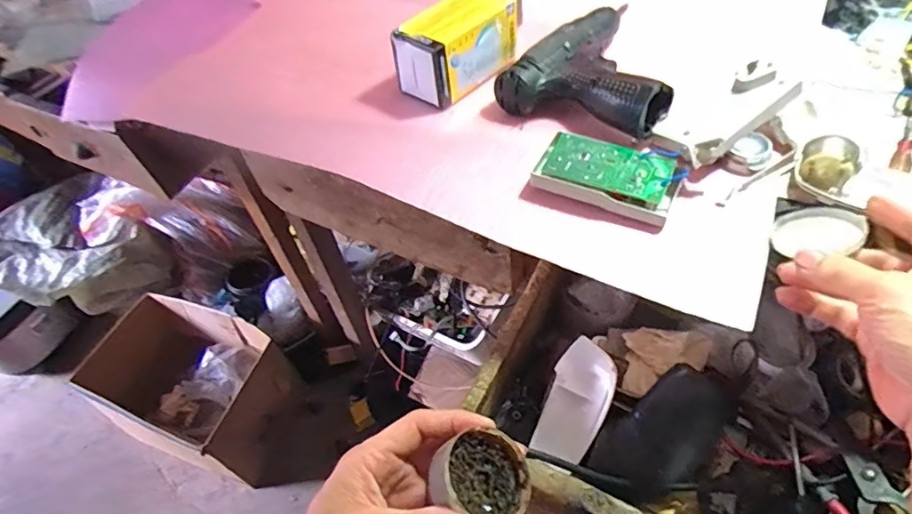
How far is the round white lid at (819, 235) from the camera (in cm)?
37.1
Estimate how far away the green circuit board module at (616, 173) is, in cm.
43.3
